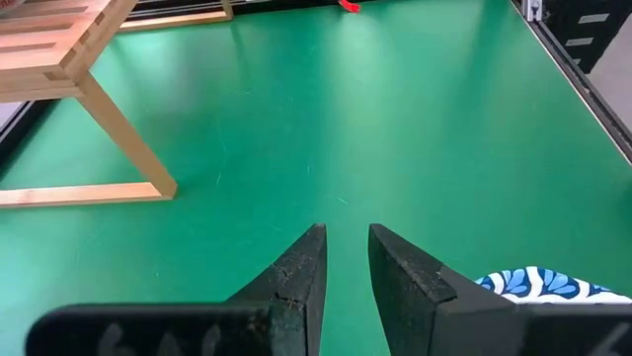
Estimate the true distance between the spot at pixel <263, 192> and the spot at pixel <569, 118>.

The distance is about 34.7 centimeters.

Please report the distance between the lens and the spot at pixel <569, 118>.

35.2 centimeters from the camera.

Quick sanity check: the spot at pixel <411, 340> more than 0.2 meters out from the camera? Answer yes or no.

no

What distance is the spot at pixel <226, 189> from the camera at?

It's about 34.1 centimeters away.

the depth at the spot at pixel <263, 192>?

33.5 centimeters from the camera.

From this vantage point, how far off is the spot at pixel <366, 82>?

42.2 centimeters, roughly.

